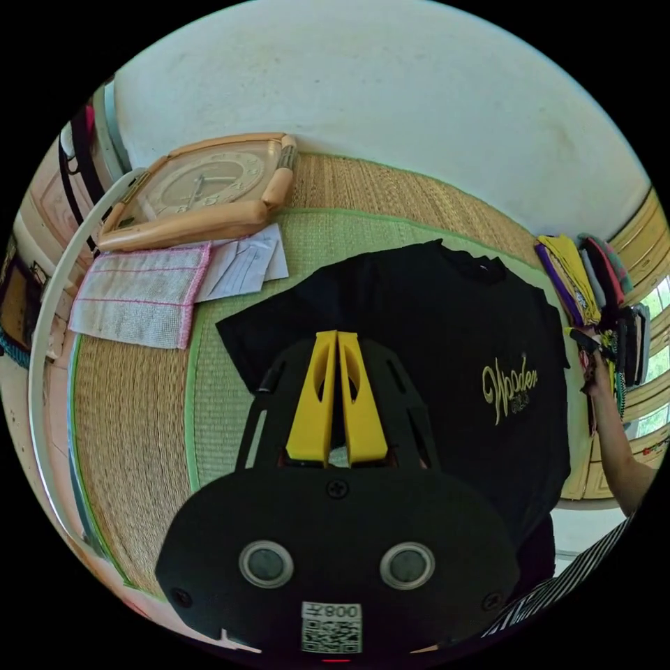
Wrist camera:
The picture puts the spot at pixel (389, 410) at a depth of 3.0 in.
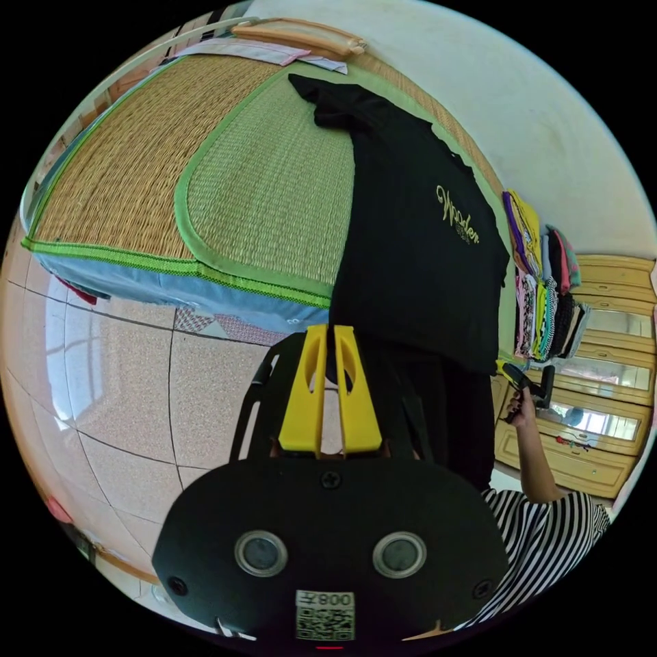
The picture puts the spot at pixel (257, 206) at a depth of 6.6 in.
